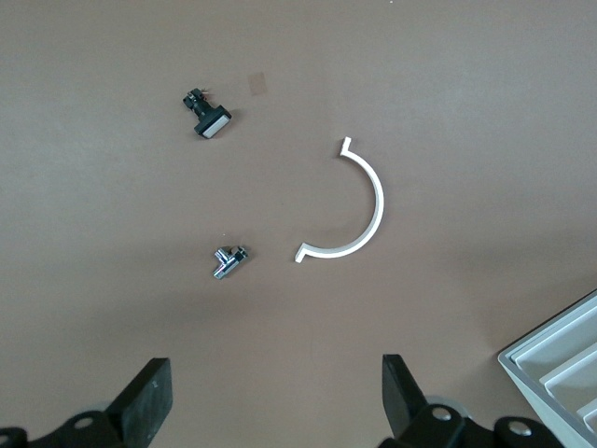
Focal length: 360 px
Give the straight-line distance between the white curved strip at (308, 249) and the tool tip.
Roughly 375 millimeters.
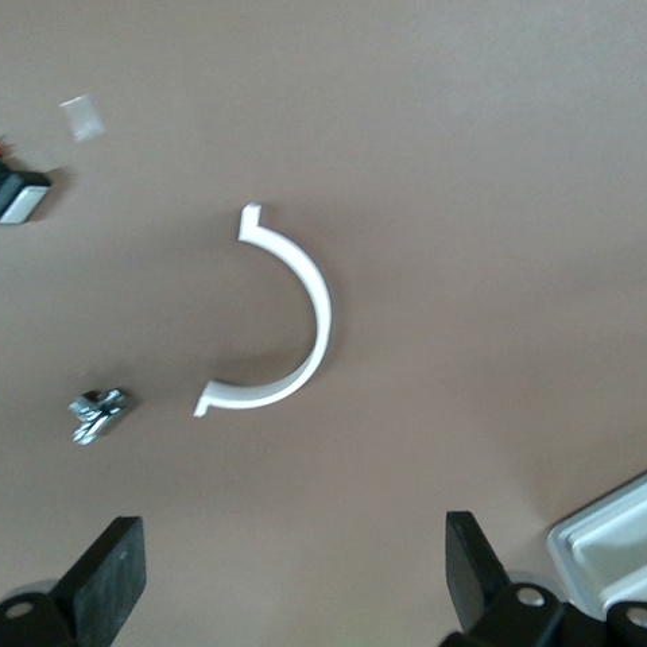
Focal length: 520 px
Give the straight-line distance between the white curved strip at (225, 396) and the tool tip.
Roughly 314 millimeters.
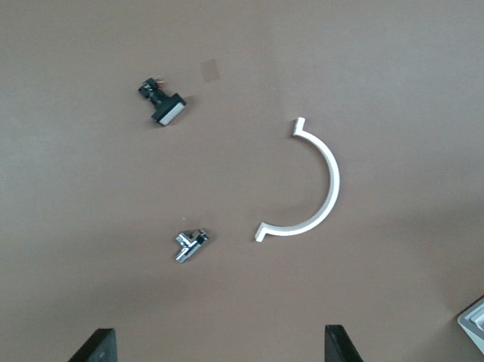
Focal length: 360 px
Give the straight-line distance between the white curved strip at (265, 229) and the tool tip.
Roughly 375 millimeters.
